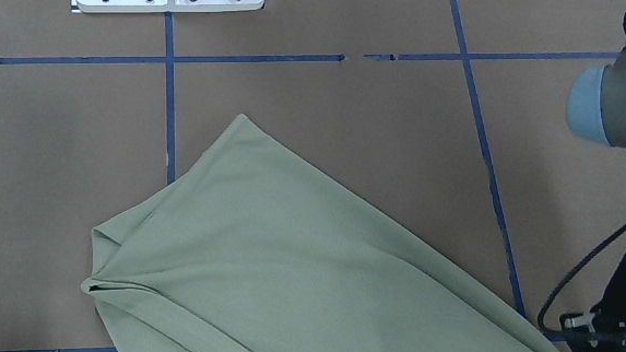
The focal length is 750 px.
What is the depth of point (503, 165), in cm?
96.3
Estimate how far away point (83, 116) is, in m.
0.960
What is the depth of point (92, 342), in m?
0.835
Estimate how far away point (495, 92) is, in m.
1.009
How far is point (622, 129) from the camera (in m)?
0.721
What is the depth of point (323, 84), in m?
1.001
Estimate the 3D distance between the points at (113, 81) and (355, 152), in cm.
32.6
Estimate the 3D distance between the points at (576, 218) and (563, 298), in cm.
11.5
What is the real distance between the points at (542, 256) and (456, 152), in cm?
16.9
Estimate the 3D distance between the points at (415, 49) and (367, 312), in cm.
39.5
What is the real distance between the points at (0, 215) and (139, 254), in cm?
17.6
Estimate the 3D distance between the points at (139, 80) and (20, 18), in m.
0.192
